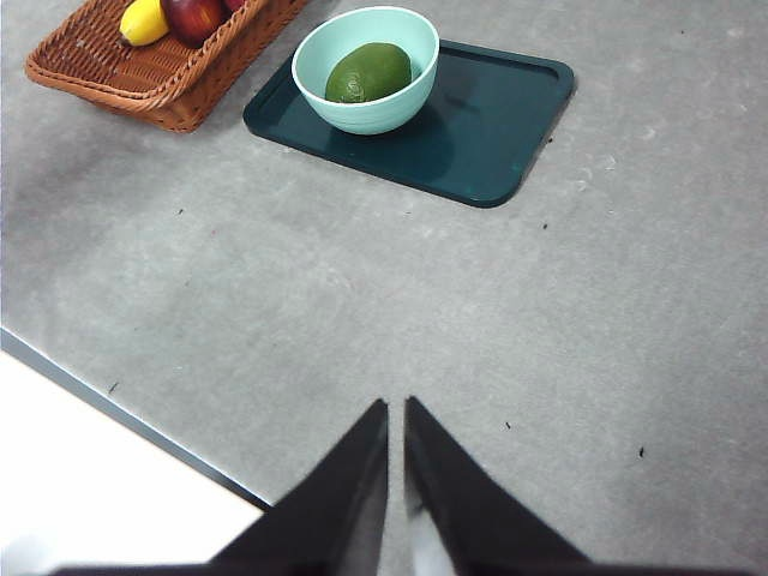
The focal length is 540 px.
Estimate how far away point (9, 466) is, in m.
0.37
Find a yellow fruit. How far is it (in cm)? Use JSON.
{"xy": [143, 21], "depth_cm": 55.0}
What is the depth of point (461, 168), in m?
0.43
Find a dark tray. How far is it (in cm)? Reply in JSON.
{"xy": [480, 132], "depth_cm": 45.1}
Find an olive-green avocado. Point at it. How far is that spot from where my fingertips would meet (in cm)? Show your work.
Where the fingertips would meet: pixel (397, 416), depth ~ 12.3 cm
Olive-green avocado: pixel (367, 72), depth ~ 43.2 cm
Ahead = object depth - fingertip depth = 43.2 - 12.3 = 30.9 cm
Right of the fingertips ~ -2.2 cm
Down from the fingertips ~ -20.0 cm
Total distance = sqrt(ahead**2 + right**2 + down**2) = sqrt(30.9**2 + (-2.2)**2 + (-20.0)**2) = 36.9 cm
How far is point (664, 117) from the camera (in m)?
0.43
